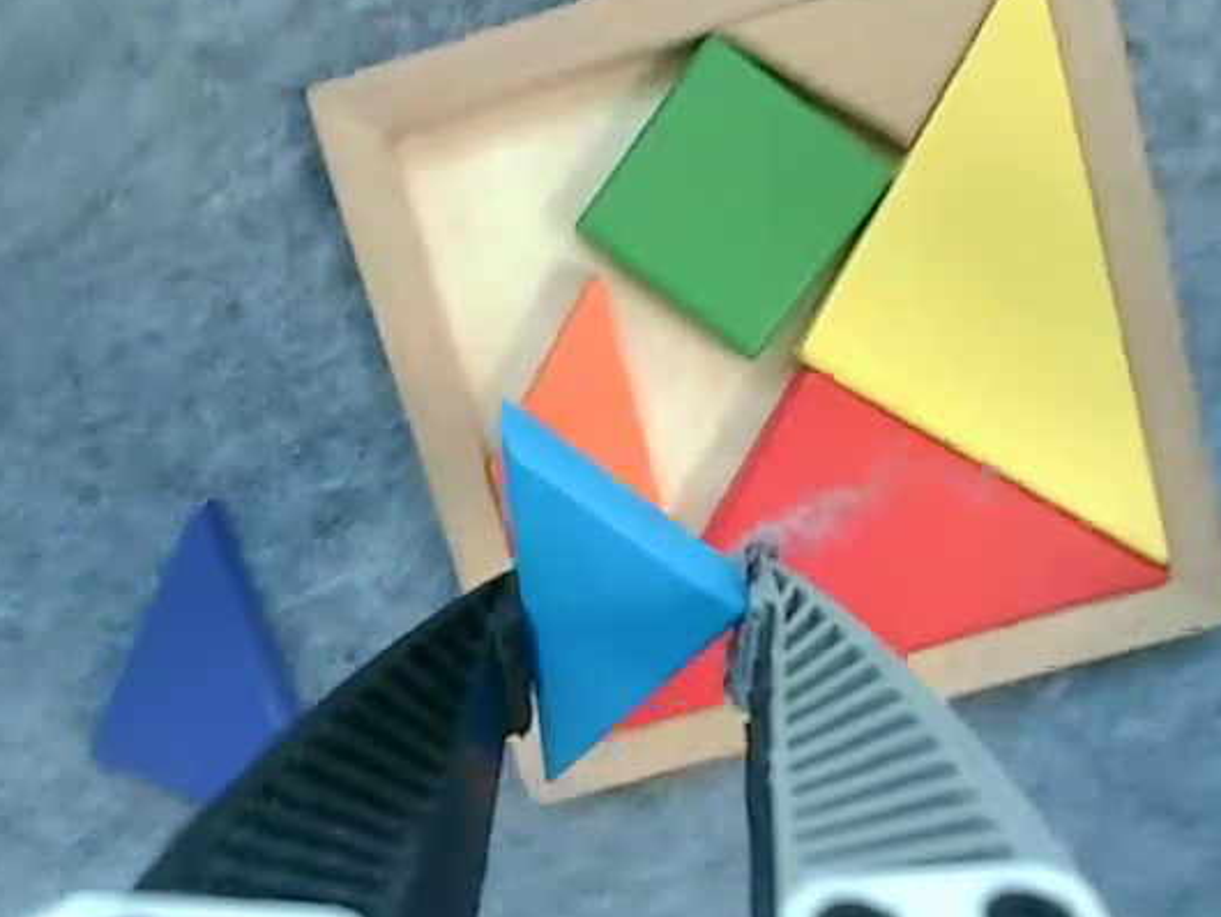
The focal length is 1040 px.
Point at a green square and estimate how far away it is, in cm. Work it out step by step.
Position in the image: (742, 187)
Edge pixels: (666, 297), (805, 99)
Size in the image = √((805 - 666)² + (297 - 99)²) = 242 px
Physical size ≈ 3.6 cm
Depth = focal length · physical size / size in the image = 1040 · 3.6 / 242 = 15.5 cm
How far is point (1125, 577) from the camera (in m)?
0.164
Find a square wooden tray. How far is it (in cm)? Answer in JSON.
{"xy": [466, 148], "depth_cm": 16.5}
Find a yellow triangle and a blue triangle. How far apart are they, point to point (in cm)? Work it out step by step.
Yellow triangle: at (968, 319), depth ≈ 15.8 cm
Blue triangle: at (201, 699), depth ≈ 17.1 cm
Gap in the image plane ≈ 13.6 cm
Depth gap = 17.1 - 15.8 = 1.3 cm
Distance = √(gap in the image plane² + depth gap²) = √(13.6² + 1.3²) = 13.7 cm
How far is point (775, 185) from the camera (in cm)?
15.6
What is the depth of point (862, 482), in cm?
16.3
